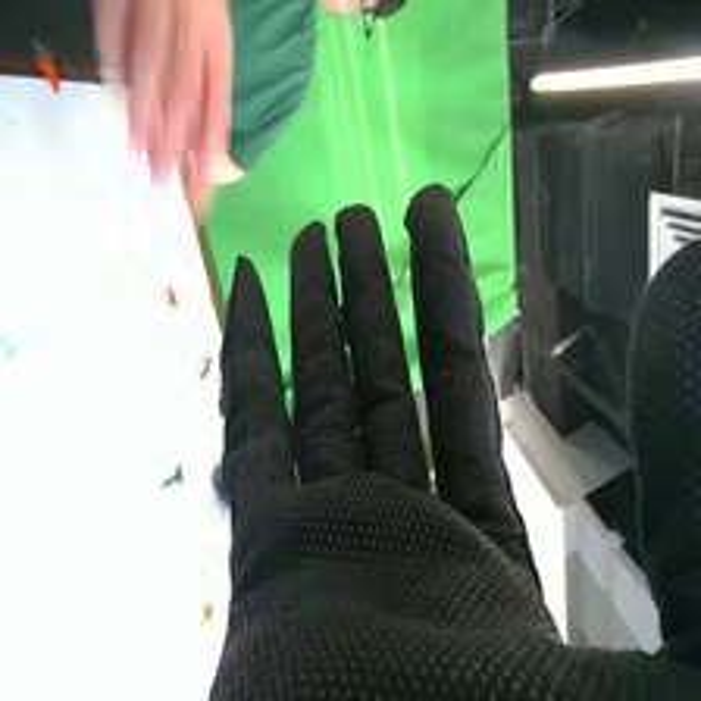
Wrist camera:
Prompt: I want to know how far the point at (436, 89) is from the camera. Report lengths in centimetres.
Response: Around 144.7 cm.

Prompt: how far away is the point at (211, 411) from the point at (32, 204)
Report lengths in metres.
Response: 0.220 m

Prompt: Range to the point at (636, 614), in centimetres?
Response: Its depth is about 224.5 cm.

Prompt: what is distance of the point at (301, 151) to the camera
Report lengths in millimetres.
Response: Approximately 1442 mm.

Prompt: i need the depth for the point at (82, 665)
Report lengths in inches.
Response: The point at (82, 665) sits about 6.9 in away.

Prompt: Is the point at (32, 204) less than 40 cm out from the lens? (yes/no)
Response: yes

